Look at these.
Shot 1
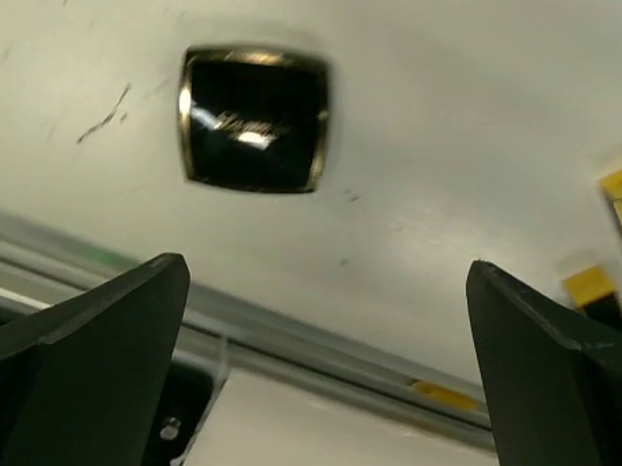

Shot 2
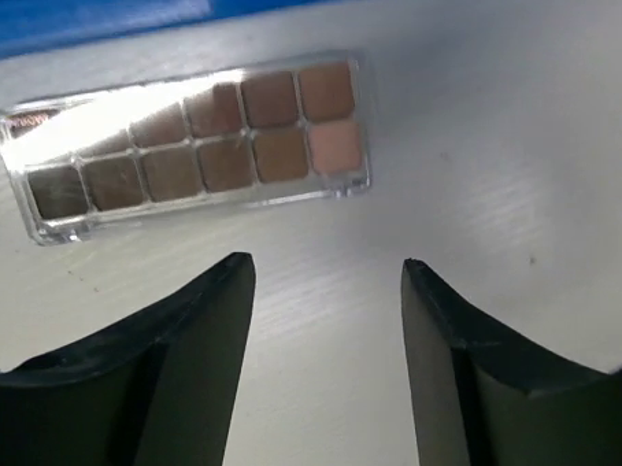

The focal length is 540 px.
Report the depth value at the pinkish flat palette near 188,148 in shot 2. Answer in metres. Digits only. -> 0.199
